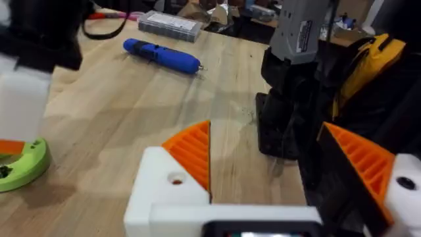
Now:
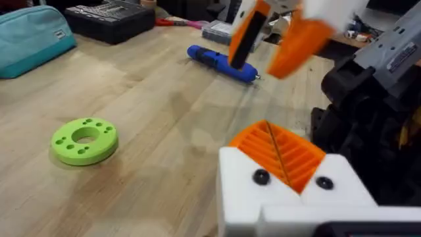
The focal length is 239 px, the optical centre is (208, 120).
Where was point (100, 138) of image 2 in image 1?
[27, 156]
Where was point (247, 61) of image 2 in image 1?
[189, 52]
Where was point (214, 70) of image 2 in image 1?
[155, 63]
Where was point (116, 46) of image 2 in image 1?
hidden
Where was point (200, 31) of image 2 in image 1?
[135, 23]
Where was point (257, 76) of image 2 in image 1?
[200, 66]
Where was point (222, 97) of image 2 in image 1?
[166, 91]
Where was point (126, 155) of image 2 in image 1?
[63, 169]
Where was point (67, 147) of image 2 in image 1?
out of view
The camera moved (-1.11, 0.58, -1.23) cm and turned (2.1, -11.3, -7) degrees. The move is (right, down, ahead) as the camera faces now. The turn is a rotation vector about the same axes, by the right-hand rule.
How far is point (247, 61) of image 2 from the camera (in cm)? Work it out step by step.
Match in image 1: (189, 52)
Lens distortion: small
With the camera's turn undone = (189, 52) rotated by (-2.1, 11.3, 7) degrees = (244, 62)
Shift in x = 244 - 247 = -3 px, too small to triangulate
Depth by eye ≈ 72.7 cm
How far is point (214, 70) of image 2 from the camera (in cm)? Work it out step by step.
Match in image 1: (155, 63)
Lens distortion: small
With the camera's turn undone = (155, 63) rotated by (-2.1, 11.3, 7) degrees = (210, 70)
Shift in x = 210 - 214 = -4 px, too small to triangulate
Depth by eye ≈ 64.7 cm
